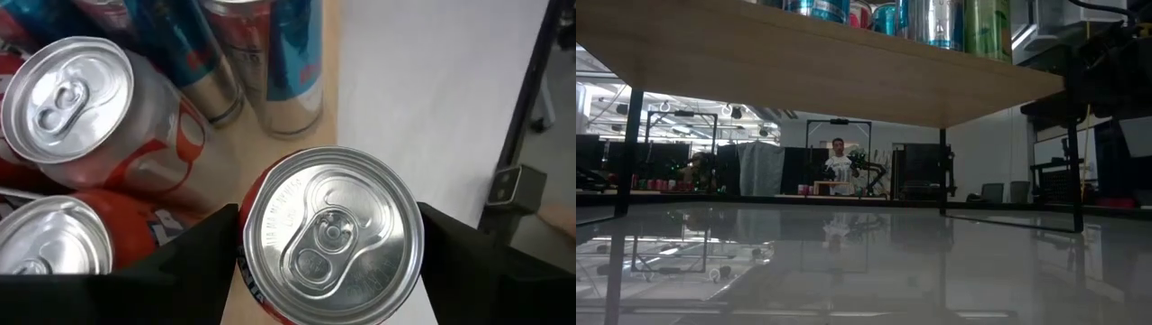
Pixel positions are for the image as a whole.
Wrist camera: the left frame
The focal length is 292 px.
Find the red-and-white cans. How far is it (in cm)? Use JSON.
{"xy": [81, 107], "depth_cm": 10.9}
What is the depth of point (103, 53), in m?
0.117
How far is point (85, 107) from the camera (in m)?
0.109
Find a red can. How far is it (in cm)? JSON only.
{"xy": [329, 237], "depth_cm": 8.5}
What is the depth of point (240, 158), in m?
0.229
